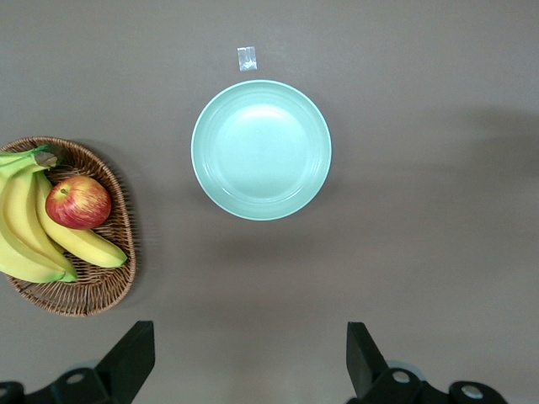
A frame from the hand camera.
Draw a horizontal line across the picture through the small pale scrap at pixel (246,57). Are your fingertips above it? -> no
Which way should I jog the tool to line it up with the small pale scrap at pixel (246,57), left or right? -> left
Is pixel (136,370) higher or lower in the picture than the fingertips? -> lower
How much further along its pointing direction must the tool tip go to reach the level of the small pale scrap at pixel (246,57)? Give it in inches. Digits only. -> 12.2
